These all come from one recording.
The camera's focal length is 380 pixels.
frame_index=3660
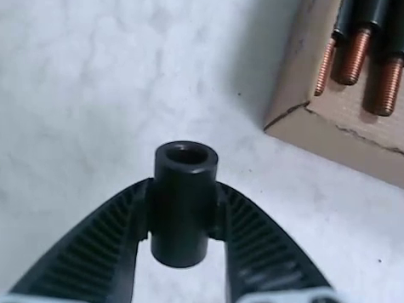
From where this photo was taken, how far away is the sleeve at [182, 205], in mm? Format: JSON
{"estimate_mm": 118}

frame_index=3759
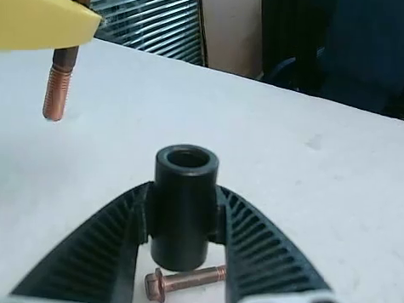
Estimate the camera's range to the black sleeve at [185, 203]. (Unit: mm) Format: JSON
{"estimate_mm": 119}

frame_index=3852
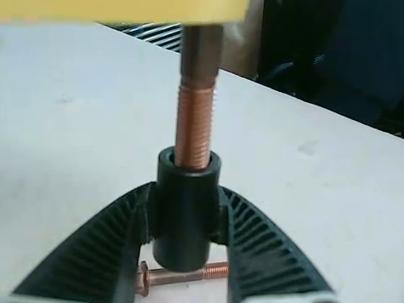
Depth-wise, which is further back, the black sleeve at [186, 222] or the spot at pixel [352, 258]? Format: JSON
{"estimate": "spot at pixel [352, 258]"}

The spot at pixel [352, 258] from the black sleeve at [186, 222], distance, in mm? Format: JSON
{"estimate_mm": 199}

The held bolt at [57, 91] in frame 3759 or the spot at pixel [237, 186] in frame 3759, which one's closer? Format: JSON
{"estimate": "held bolt at [57, 91] in frame 3759"}

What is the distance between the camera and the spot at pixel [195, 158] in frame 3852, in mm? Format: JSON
{"estimate_mm": 119}

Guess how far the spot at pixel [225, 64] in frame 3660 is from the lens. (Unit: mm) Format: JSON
{"estimate_mm": 200}

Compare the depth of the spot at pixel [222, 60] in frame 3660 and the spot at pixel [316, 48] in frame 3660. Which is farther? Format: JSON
{"estimate": "spot at pixel [222, 60] in frame 3660"}

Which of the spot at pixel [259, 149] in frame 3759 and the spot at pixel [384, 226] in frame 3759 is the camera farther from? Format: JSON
{"estimate": "spot at pixel [259, 149] in frame 3759"}

